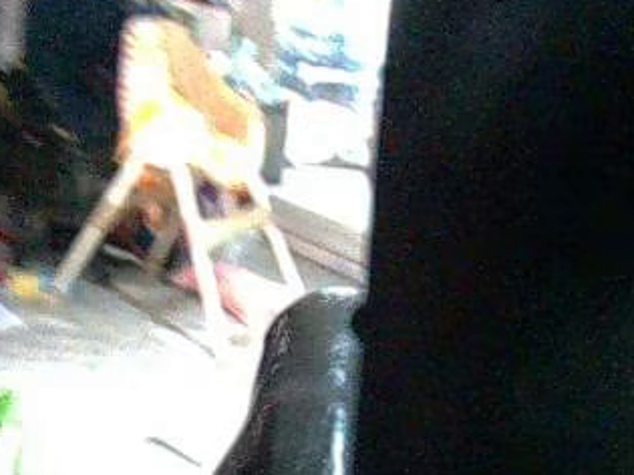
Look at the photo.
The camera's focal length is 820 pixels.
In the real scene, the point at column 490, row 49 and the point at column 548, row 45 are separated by 4 mm, point to point.
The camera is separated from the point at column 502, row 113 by 60 mm.
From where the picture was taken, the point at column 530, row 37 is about 57 mm away.
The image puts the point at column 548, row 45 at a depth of 57 mm.
